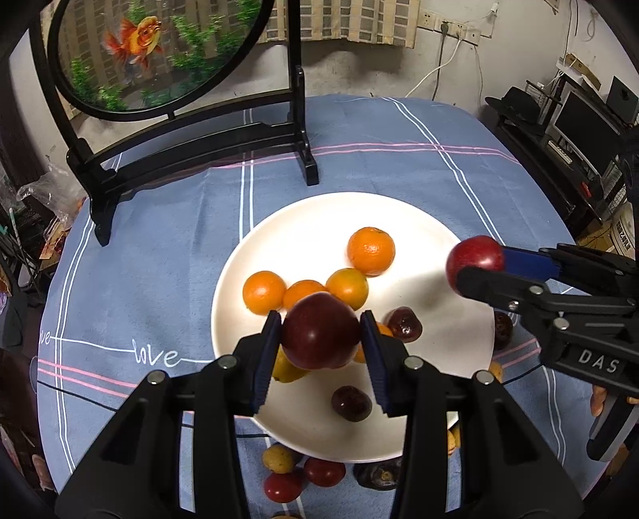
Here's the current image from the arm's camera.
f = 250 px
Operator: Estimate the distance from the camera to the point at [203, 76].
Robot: 215 millimeters
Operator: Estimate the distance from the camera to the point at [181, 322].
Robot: 213 millimeters
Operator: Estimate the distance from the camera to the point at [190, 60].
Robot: 192 millimeters
